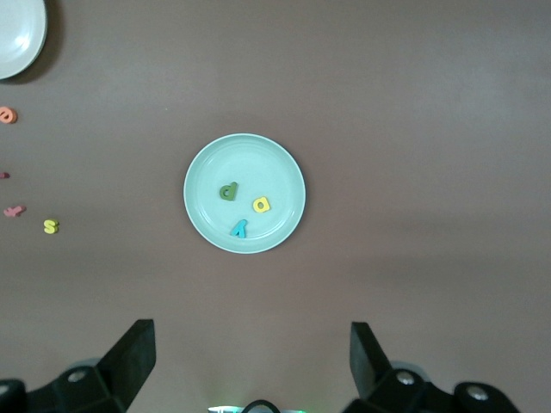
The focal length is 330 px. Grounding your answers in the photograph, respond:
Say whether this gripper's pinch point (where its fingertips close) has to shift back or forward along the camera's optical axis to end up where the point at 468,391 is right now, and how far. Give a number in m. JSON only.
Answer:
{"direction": "back", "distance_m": 0.067}

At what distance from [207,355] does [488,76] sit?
2.248ft

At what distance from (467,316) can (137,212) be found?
0.621 meters

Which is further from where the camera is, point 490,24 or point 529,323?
point 529,323

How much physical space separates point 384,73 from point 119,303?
615 millimetres

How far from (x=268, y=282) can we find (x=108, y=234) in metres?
0.299

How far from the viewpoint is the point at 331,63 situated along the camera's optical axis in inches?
20.40

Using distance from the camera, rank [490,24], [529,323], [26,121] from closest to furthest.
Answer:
[490,24] < [26,121] < [529,323]

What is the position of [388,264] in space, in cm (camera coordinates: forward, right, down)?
(58.5, 19.5, 10.0)

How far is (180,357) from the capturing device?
2.102ft

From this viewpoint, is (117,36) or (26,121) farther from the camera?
(26,121)

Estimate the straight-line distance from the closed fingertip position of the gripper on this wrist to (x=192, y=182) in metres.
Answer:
0.417

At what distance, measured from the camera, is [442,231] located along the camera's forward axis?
0.569 m

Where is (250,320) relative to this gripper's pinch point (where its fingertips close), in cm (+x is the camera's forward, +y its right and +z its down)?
(45.4, -3.9, 15.0)

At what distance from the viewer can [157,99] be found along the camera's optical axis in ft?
1.769

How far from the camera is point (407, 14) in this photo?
499mm

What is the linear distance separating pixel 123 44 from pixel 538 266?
0.789 m

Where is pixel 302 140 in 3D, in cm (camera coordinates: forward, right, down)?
(54.5, 4.1, -11.0)

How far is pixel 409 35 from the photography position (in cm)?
50.6

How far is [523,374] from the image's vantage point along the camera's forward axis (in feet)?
2.037

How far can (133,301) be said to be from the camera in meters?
0.619

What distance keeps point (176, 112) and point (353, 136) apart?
292 mm

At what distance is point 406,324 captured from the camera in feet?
1.994

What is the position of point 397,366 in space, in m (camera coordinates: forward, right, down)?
(0.625, 0.226, 0.299)

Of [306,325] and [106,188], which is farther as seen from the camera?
[306,325]

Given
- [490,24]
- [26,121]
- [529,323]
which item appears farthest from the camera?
[529,323]

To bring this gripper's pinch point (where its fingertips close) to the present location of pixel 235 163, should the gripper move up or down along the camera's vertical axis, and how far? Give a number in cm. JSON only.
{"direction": "up", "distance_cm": 13.2}
